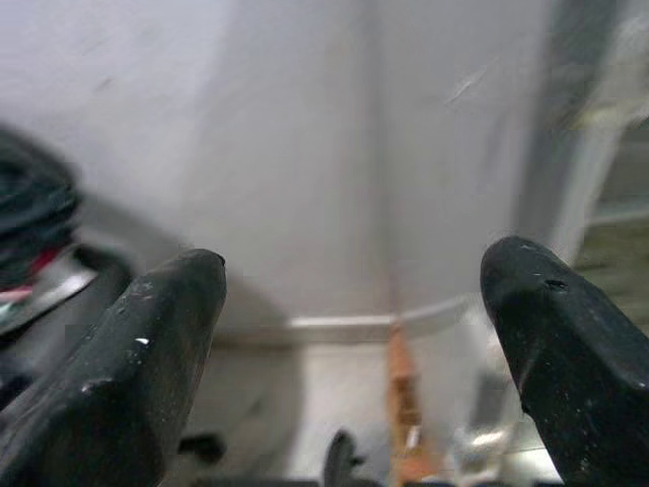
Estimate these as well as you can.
How much distance lies between the spot at (78, 52) and the spot at (164, 329), point to point in inches? A rough figure will do. around 25 inches
From the camera's point of view, is the spot at (78, 52) or the spot at (250, 436) farther away? the spot at (250, 436)
I want to know how far the spot at (352, 28) is from the camera. Measure in inches. A rough figure will do. around 20 inches
how far away is the spot at (554, 106) from the camera in this shot
Measure in inches. A rough figure will do. around 5 inches
From the spot at (49, 189), how far is the spot at (352, 28) in inches? A rough figure will do. around 17 inches
Which object lies further away from the lens, the spot at (164, 329) or the spot at (200, 52)? the spot at (200, 52)
